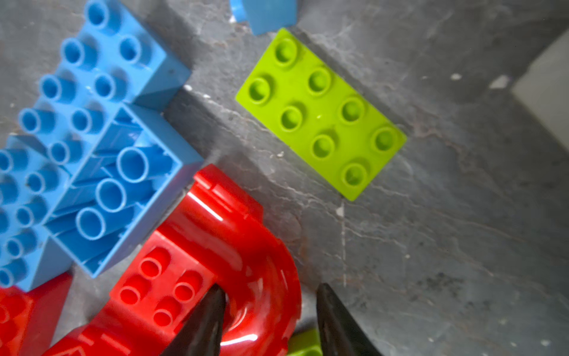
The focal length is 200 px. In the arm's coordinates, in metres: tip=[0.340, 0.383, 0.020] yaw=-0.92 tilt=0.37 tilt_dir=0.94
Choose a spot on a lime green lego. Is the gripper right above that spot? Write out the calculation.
Lime green lego: pixel (313, 110)
Spot straight below the gripper: (270, 291)
Error right in the picture ≈ 0.018 m
Error up in the picture ≈ 0.077 m
Picture right, in the arm's axes = (cos(yaw), sin(yaw)) = (cos(-0.92), sin(-0.92)) = (0.606, -0.796)
Picture up, in the arm's axes = (-sin(yaw), cos(yaw)) = (0.796, 0.606)
Move = error right × picture right + error up × picture up = 0.018 × (0.606, -0.796) + 0.077 × (0.796, 0.606) = (0.072, 0.032) m
New position = tip + move = (0.340, 0.383) + (0.072, 0.032) = (0.412, 0.415) m
Length of the move = √(0.072² + 0.032²) = 0.079 m
Lined up (within 0.02 m)? 0.079 ≥ 0.02, so no
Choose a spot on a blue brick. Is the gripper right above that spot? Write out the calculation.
Blue brick: pixel (269, 15)
Spot straight below the gripper: (270, 291)
Error right in the picture ≈ 0.002 m
Error up in the picture ≈ 0.109 m
Picture right, in the arm's axes = (cos(yaw), sin(yaw)) = (cos(-0.92), sin(-0.92)) = (0.606, -0.796)
Picture up, in the arm's axes = (-sin(yaw), cos(yaw)) = (0.796, 0.606)
Move = error right × picture right + error up × picture up = 0.002 × (0.606, -0.796) + 0.109 × (0.796, 0.606) = (0.088, 0.064) m
New position = tip + move = (0.340, 0.383) + (0.088, 0.064) = (0.428, 0.447) m
Length of the move = √(0.088² + 0.064²) = 0.109 m
Lined up (within 0.02 m)? 0.109 ≥ 0.02, so no
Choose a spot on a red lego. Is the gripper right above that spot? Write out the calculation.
Red lego: pixel (212, 244)
Spot straight below the gripper: (270, 291)
Error right in the picture ≈ -0.023 m
Error up in the picture ≈ 0.025 m
Picture right, in the arm's axes = (cos(yaw), sin(yaw)) = (cos(-0.92), sin(-0.92)) = (0.606, -0.796)
Picture up, in the arm's axes = (-sin(yaw), cos(yaw)) = (0.796, 0.606)
Move = error right × picture right + error up × picture up = -0.023 × (0.606, -0.796) + 0.025 × (0.796, 0.606) = (0.006, 0.033) m
New position = tip + move = (0.340, 0.383) + (0.006, 0.033) = (0.346, 0.416) m
Length of the move = √(0.006² + 0.033²) = 0.034 m
Lined up (within 0.02 m)? 0.034 ≥ 0.02, so no
